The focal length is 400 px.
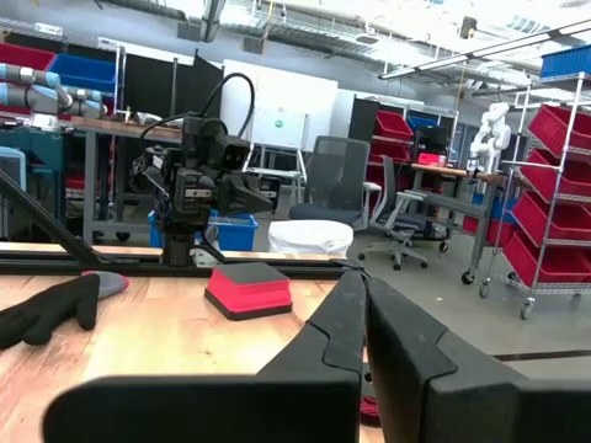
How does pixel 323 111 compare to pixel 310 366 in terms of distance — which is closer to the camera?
pixel 310 366

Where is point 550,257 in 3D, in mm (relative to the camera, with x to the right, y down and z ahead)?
(1888, 268, 2794)

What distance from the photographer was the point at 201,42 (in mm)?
5368

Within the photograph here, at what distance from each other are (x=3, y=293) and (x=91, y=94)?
2930mm

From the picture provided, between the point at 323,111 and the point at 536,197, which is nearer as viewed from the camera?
the point at 536,197

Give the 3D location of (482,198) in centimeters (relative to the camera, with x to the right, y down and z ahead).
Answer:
(164.9, -20.2, 340.3)

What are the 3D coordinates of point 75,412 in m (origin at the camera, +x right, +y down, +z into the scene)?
(-0.019, 0.017, 0.037)

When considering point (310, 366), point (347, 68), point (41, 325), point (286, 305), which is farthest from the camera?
point (347, 68)

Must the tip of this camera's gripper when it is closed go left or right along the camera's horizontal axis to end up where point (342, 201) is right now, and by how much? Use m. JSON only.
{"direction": "right", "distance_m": 0.354}

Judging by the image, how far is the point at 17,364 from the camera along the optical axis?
0.441m

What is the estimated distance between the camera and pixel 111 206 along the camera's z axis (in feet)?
9.148

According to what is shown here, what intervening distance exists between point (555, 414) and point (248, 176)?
59.6 cm

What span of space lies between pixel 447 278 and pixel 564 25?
2.825m

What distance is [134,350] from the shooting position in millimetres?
491

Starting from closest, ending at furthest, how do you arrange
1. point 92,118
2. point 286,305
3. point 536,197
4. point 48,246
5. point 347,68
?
point 286,305 → point 48,246 → point 92,118 → point 536,197 → point 347,68

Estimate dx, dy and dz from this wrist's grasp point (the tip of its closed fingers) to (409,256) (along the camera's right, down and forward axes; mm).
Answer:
(1150, 339, 3897)

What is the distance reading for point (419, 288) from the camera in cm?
314.3

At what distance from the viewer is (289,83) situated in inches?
176.52

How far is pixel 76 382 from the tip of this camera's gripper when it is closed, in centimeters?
42.1

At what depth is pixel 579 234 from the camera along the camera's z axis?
2.725 meters

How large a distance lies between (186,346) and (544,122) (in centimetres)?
297.3

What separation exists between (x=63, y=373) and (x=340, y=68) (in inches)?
222.03

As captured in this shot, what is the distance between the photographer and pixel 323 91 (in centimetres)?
451.4

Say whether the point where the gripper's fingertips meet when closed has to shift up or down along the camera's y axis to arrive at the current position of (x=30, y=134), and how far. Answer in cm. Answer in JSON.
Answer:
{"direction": "up", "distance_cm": 46.6}

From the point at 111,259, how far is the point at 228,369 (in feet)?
1.213

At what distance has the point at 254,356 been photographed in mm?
503

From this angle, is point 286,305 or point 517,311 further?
point 517,311
